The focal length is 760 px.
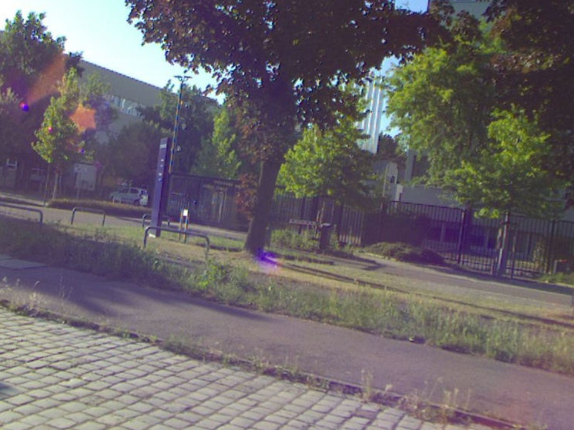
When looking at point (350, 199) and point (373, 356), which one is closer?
point (373, 356)

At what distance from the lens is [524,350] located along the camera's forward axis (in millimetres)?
8823

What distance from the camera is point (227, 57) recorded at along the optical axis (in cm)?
1785

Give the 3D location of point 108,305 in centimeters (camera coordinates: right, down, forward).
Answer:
(-202, 100, 838)

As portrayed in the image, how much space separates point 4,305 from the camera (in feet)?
25.7

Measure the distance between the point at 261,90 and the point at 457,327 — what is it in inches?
315

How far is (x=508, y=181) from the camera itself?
98.0ft

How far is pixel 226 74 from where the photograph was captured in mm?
15770

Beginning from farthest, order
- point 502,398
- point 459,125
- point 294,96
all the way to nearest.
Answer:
point 459,125, point 294,96, point 502,398

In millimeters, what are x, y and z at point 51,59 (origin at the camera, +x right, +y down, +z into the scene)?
(-17856, -11485, 55574)

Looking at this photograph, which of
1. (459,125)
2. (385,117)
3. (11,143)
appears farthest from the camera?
(11,143)

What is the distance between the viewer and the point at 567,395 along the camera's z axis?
7.38m

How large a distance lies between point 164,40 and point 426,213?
99.8 ft

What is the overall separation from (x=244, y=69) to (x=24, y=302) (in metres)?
10.2

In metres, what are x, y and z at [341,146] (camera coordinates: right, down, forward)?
(2.12, -2.77, 32.47)

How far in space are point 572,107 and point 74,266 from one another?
8872 millimetres

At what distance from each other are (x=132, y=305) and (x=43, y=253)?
3172mm

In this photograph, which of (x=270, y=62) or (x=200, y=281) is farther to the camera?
(x=270, y=62)

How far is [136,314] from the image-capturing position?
815 cm

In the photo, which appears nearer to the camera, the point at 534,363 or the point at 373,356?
the point at 373,356

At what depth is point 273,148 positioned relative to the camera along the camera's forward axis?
16.1m

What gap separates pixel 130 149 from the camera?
64.3m

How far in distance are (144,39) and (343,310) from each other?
10046mm
